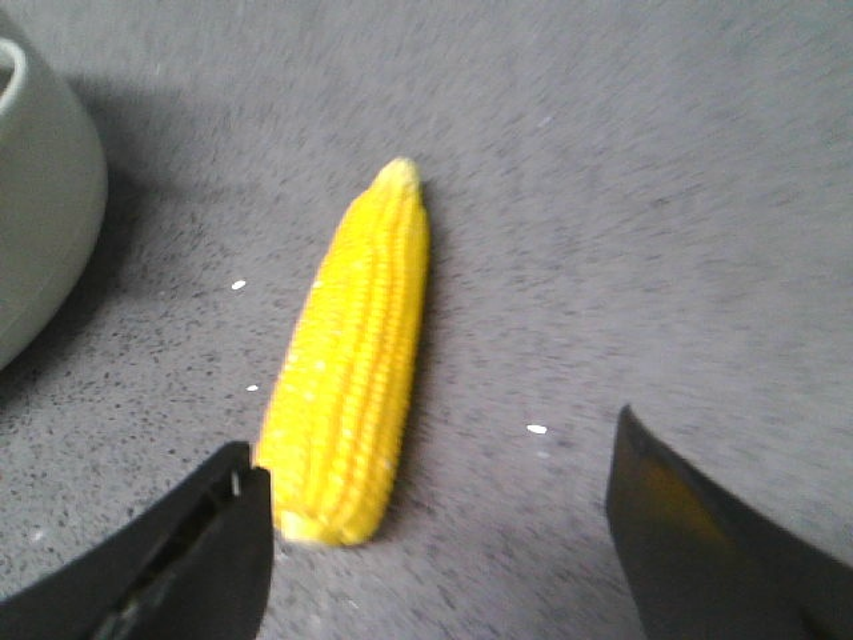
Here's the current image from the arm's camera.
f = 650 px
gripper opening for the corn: 50 millimeters
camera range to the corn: 239 millimeters
